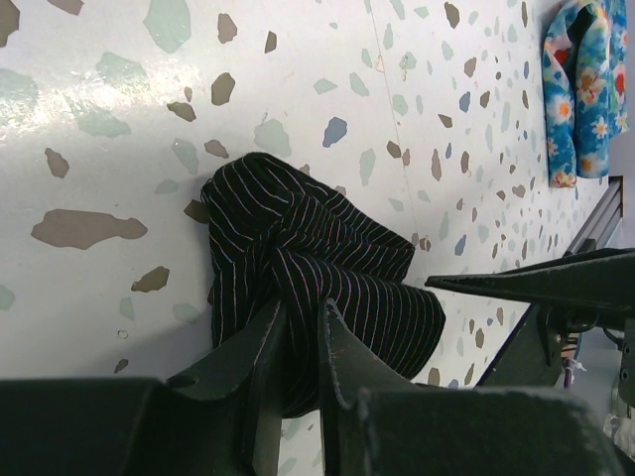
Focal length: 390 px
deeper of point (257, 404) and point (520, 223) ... Point (520, 223)
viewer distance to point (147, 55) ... 13 centimeters
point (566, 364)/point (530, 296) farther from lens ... Point (566, 364)
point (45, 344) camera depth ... 11 centimeters
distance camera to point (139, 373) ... 13 centimeters
